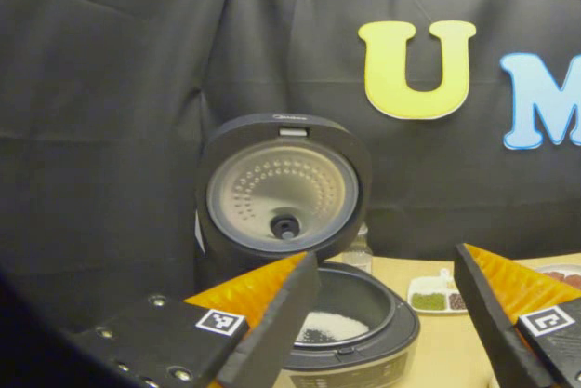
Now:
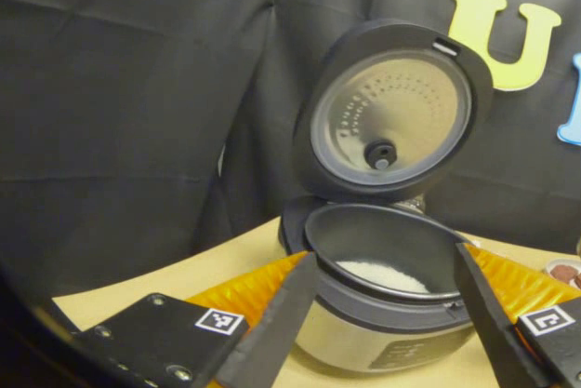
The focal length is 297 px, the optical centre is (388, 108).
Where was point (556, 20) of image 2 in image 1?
[470, 29]
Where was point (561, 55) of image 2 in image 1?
[488, 63]
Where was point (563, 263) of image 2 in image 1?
[549, 269]
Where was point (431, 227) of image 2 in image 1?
[354, 277]
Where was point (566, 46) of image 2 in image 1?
[490, 52]
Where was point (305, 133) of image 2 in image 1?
[211, 225]
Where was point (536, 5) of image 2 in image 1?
[446, 20]
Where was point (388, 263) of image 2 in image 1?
[325, 311]
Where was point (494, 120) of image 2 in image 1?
[434, 149]
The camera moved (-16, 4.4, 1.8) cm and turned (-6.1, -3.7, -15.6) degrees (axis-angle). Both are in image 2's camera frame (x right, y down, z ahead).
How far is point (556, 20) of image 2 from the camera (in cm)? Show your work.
Same point in image 1: (470, 29)
Lens distortion: too large to triangulate
Depth by eye ~ 85.3 cm
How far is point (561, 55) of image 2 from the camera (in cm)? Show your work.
Same point in image 1: (488, 63)
Lens distortion: too large to triangulate
Depth by eye ~ 85.2 cm
